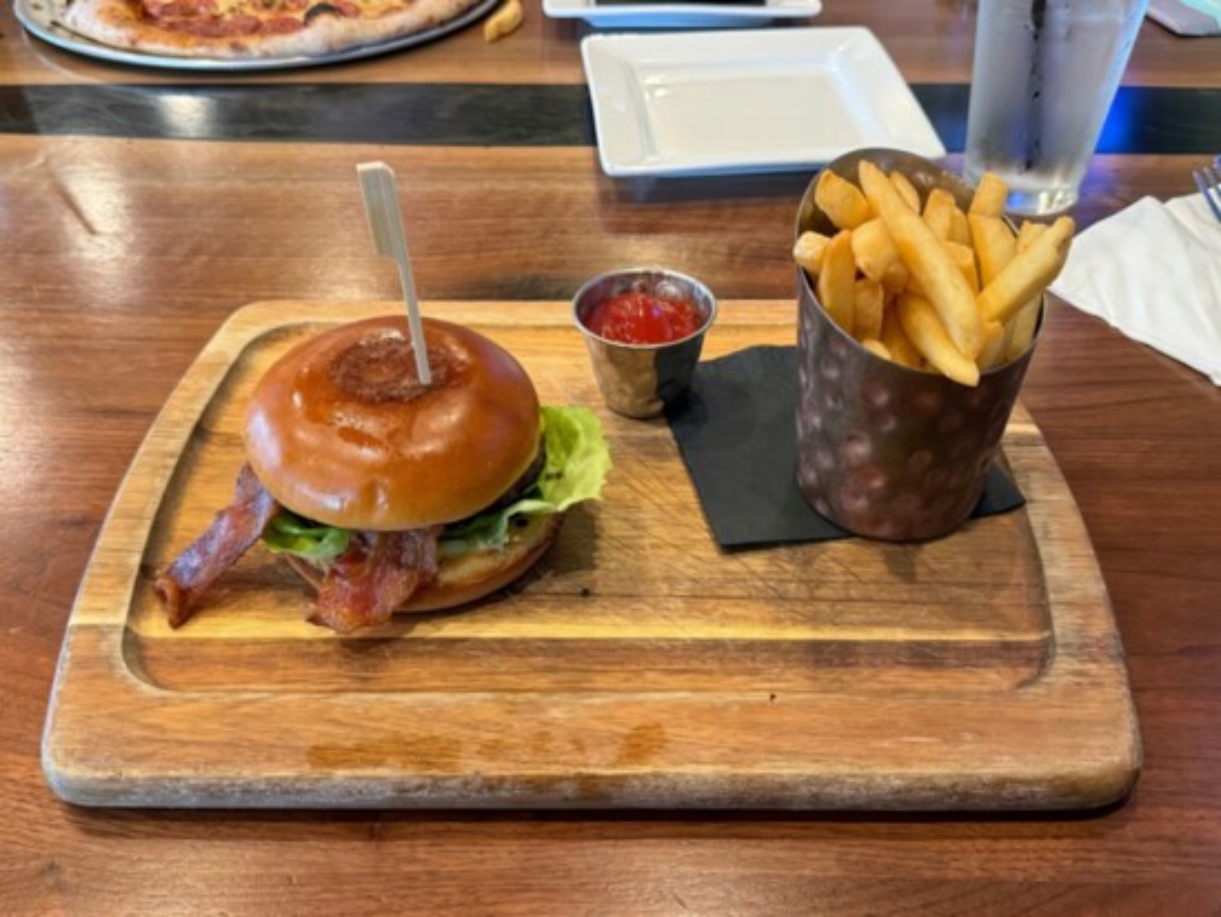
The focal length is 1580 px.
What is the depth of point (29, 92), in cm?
91.7
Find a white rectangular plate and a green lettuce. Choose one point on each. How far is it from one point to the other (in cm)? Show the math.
White rectangular plate: pixel (747, 103), depth: about 87.1 cm
Green lettuce: pixel (493, 527), depth: about 55.8 cm
Difference in the image plane: about 24.9 cm
Depth difference = 87.1 - 55.8 = 31.3 cm
Distance = sqrt(difference in the image plane^2 + depth difference^2) = sqrt(24.9^2 + 31.3^2) = 40.0 cm
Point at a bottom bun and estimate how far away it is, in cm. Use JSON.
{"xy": [469, 569], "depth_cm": 55.5}
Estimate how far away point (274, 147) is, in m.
0.857
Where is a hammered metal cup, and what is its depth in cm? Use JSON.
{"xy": [891, 407], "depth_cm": 54.7}
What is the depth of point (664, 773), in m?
0.503
